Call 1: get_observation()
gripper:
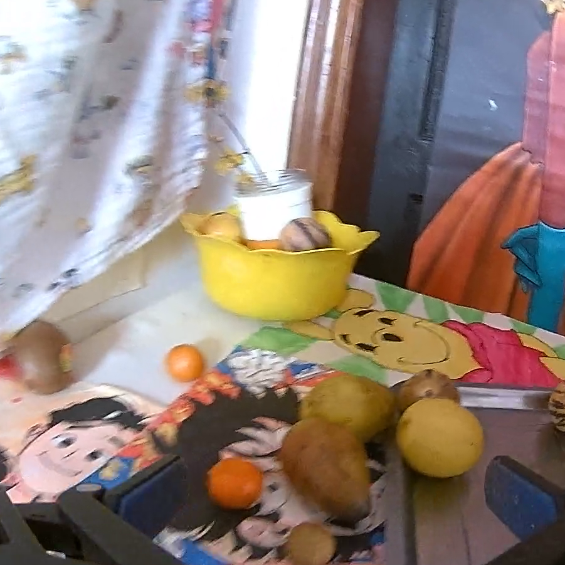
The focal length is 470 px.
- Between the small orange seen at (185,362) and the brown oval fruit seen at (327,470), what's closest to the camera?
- the brown oval fruit
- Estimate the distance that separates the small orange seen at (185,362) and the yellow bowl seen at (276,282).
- around 132 millimetres
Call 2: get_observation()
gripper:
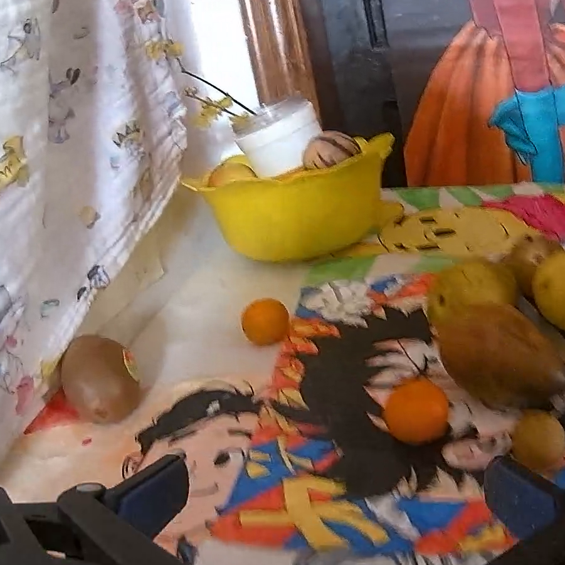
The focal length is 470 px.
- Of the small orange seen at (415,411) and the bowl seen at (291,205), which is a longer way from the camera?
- the bowl
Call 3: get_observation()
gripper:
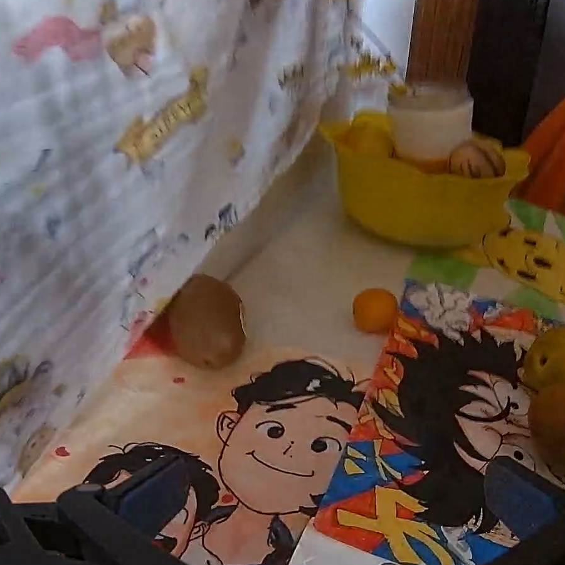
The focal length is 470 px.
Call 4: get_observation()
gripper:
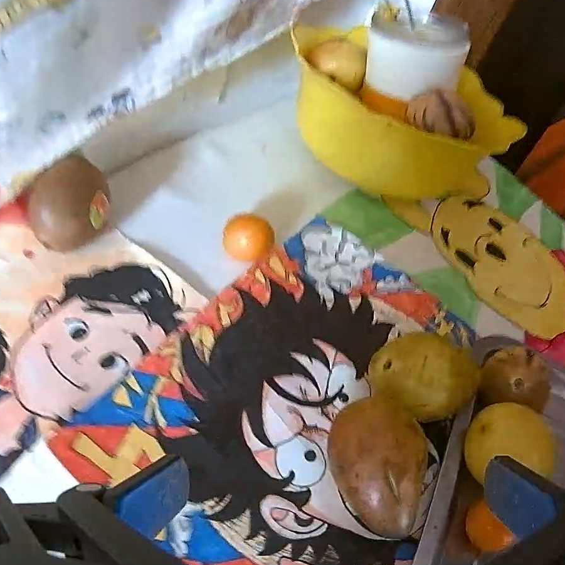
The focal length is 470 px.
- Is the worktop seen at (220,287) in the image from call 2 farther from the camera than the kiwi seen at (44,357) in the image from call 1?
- yes
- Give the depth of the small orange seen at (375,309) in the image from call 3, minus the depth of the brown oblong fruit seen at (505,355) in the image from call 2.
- 124 millimetres
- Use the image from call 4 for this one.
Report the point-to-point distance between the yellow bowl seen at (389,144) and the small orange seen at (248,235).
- around 128 millimetres
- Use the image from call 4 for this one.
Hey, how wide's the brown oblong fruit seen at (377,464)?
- around 53 millimetres
